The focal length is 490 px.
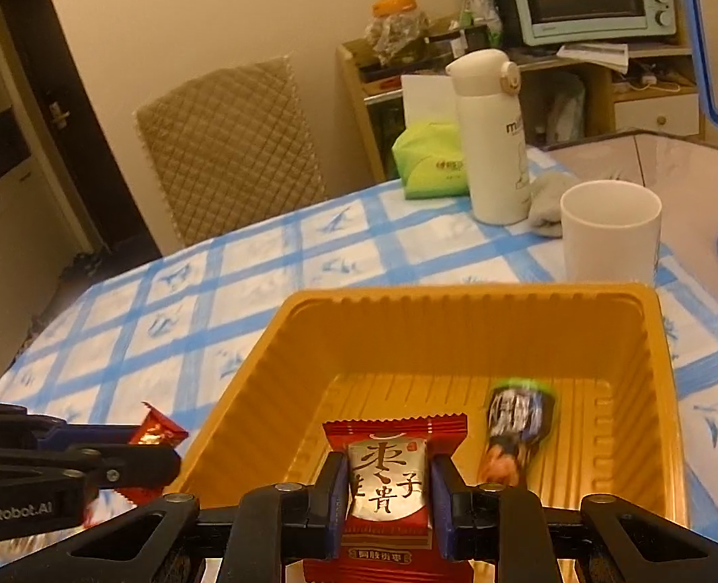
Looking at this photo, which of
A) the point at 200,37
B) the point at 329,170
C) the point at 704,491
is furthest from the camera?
the point at 329,170

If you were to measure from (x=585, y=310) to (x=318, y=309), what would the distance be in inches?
7.80

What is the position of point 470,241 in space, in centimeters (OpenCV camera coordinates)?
(11.8, -5.5, 52.6)

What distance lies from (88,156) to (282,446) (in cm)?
323.3

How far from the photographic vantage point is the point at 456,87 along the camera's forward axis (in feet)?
1.57

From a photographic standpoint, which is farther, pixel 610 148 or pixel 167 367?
pixel 610 148

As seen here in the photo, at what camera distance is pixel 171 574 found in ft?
0.22

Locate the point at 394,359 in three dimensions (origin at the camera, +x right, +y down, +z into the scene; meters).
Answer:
(0.027, 0.052, 0.382)

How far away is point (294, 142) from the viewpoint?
1254 millimetres

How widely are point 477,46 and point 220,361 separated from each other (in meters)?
1.01

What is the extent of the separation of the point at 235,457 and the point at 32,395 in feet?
1.34

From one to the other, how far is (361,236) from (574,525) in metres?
0.54

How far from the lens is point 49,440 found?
0.18m

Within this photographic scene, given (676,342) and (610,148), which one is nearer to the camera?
(676,342)

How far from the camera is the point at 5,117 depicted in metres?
2.45

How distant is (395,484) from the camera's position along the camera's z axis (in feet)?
0.41

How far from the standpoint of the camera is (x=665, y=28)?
39.56 inches

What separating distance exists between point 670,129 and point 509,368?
113.9 cm

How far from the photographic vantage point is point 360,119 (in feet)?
3.92

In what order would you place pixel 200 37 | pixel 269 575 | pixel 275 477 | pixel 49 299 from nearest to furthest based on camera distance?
pixel 269 575 → pixel 275 477 → pixel 200 37 → pixel 49 299

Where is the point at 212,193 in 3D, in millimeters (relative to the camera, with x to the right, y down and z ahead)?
(-388, -265, 1286)

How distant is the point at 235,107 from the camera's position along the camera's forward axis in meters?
1.20

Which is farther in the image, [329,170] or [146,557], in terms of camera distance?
[329,170]
